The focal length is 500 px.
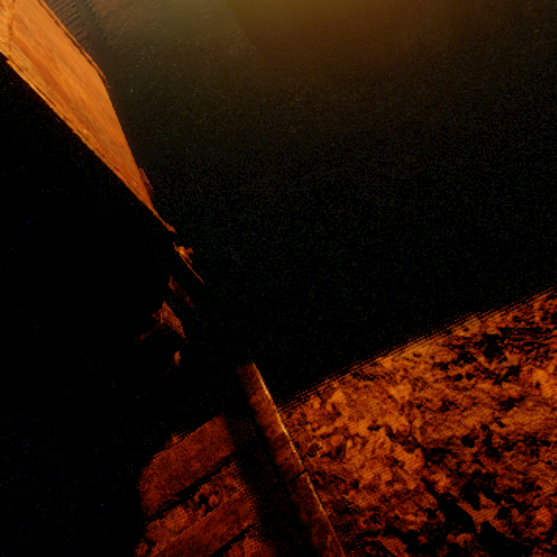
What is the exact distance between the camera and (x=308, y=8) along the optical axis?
239 cm

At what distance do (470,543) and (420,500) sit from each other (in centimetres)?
16

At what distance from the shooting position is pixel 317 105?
9.93 feet

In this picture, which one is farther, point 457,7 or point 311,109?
point 311,109

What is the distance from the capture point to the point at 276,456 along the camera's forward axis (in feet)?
5.65

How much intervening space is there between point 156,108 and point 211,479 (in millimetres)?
2868

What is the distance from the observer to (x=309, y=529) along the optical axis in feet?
5.09

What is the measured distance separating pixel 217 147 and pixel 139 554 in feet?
7.39

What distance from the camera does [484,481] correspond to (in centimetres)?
141

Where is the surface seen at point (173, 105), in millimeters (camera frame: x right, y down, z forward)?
(-803, -1338, 3693)

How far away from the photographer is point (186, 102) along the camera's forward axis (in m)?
3.63

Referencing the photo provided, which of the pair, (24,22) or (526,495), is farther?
(24,22)

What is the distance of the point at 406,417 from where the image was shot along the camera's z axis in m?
1.61

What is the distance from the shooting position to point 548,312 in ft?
5.17

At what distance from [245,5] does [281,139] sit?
0.83 metres

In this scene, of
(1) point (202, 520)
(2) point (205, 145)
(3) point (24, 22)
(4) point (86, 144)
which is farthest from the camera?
(2) point (205, 145)

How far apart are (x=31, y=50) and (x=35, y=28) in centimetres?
37

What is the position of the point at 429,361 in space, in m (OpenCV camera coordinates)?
(0.49, 0.26, 1.66)

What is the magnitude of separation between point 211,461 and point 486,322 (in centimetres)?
109

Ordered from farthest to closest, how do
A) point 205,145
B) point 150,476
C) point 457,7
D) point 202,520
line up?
point 205,145 > point 457,7 > point 150,476 > point 202,520

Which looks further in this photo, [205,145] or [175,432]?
[205,145]

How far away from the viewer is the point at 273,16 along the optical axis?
2803 mm

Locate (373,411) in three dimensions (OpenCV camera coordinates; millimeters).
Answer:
(309, 415, 1687)
